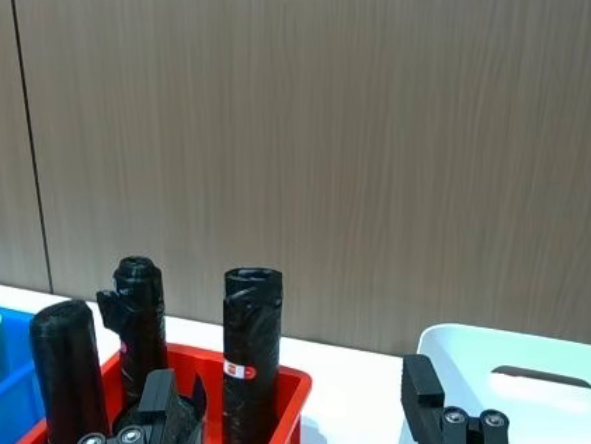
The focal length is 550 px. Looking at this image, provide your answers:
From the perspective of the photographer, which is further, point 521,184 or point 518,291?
point 518,291

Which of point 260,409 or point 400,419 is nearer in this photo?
point 260,409

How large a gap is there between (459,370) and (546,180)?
0.198 m

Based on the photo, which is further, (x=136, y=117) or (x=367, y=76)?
(x=136, y=117)

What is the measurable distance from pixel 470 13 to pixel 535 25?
0.056 m

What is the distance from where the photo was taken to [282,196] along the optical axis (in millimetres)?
601

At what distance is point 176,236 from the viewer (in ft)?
2.150

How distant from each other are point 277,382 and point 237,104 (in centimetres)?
28.9

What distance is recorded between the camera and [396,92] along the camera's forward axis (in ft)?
1.747

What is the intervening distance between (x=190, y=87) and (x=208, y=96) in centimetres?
2.3

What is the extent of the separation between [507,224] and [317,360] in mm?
248

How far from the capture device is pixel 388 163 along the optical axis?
55.8 centimetres

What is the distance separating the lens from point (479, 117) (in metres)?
0.519

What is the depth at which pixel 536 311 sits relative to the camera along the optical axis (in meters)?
0.565

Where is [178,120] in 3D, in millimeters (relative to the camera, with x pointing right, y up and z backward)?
(-129, 113, -607)

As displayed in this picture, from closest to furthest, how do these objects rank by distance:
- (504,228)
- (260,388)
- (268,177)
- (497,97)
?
(260,388), (497,97), (504,228), (268,177)

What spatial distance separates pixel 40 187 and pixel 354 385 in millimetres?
453

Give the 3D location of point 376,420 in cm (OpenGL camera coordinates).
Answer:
(7.6, -18.6, -52.5)

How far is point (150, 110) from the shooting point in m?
0.612

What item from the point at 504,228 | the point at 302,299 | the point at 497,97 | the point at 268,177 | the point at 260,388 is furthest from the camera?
the point at 302,299

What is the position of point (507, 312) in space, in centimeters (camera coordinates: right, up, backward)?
(21.6, -9.2, -57.4)

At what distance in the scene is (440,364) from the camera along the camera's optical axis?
457mm

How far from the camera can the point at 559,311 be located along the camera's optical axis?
1.831 feet
